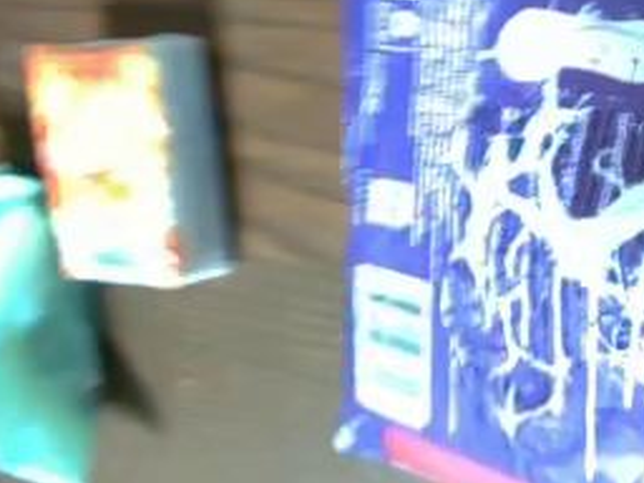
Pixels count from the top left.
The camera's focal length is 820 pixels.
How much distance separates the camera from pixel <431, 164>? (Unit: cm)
~14.8 centimetres.
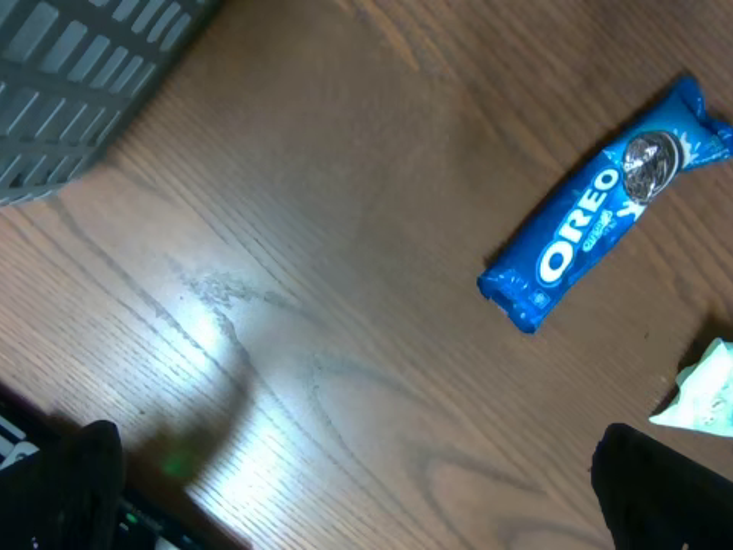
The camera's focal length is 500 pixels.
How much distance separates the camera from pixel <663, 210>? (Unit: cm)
~36.3 centimetres.
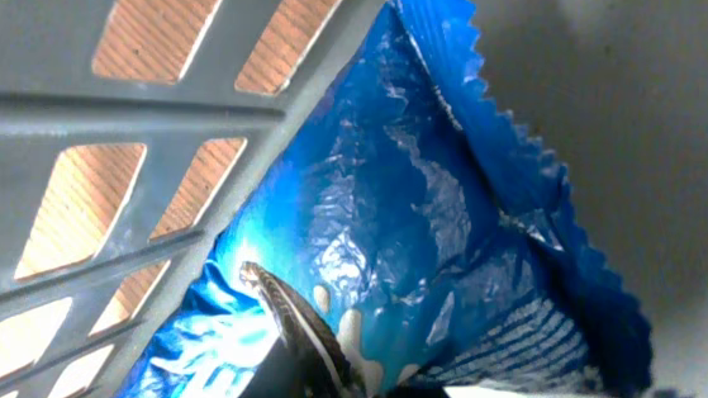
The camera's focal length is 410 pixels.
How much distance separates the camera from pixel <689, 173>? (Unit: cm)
~9.8 centimetres.
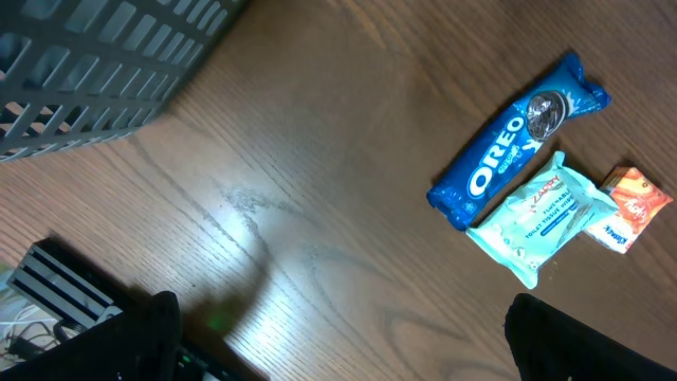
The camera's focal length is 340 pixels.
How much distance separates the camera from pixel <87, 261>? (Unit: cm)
~38.1 centimetres.
